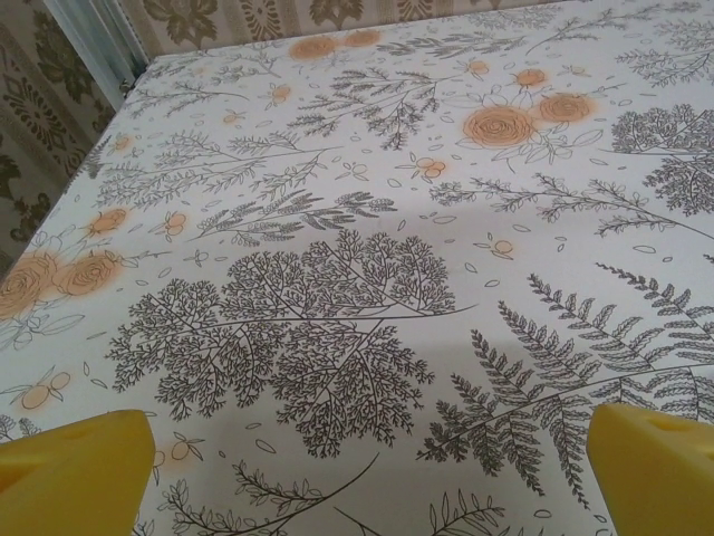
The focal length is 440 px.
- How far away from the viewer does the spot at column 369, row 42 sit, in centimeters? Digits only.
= 34.5
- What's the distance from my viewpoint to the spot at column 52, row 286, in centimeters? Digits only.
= 22.8
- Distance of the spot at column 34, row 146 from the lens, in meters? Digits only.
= 0.344
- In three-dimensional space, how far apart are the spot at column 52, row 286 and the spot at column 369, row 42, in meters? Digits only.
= 0.280
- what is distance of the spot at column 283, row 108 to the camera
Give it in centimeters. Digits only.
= 30.3
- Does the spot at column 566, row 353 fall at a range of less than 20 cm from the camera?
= yes
